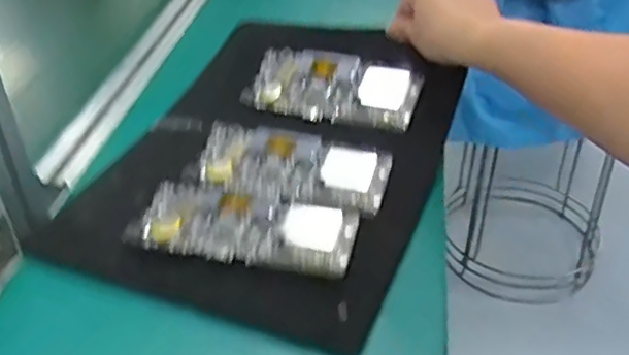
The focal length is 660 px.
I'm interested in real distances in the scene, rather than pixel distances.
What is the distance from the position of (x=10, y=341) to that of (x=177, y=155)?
19.3 centimetres

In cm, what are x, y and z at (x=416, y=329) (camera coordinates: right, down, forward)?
(6.4, 9.6, 41.5)

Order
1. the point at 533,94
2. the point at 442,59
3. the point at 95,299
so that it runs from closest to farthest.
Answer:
the point at 95,299
the point at 533,94
the point at 442,59

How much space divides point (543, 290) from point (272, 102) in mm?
965

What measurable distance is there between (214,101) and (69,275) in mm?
211

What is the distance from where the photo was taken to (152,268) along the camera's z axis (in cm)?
43.5

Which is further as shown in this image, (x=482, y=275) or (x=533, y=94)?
(x=482, y=275)

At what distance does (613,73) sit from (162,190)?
12.73 inches

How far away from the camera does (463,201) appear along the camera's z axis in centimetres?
149.1

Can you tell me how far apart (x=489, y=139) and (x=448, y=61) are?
60.4 cm

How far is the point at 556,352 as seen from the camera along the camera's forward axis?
1.496m

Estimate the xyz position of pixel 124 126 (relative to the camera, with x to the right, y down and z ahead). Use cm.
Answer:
(-16.4, -4.4, 57.0)

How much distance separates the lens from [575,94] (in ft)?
1.419

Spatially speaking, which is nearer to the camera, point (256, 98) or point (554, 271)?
point (256, 98)

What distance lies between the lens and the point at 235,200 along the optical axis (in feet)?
1.598

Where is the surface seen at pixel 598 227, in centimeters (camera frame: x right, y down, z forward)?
(61.3, 10.8, 142.6)

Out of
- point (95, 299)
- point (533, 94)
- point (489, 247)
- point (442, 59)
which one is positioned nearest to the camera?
point (95, 299)

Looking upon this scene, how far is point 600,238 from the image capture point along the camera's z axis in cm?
143.4

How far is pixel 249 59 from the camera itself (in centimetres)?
61.9

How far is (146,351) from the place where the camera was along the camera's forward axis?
0.395m

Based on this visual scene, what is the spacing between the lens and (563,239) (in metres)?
1.454

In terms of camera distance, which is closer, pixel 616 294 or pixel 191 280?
pixel 191 280

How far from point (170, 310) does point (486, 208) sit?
105.1cm
